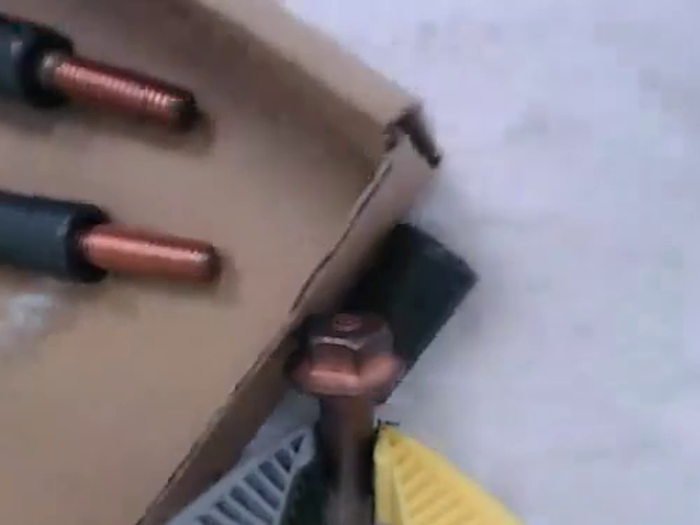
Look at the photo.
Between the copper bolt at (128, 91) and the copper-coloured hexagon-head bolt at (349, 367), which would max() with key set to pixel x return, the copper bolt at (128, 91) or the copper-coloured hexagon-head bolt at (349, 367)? the copper-coloured hexagon-head bolt
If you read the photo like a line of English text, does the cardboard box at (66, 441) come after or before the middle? before
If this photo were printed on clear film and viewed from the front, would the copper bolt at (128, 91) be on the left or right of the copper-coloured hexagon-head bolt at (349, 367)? left
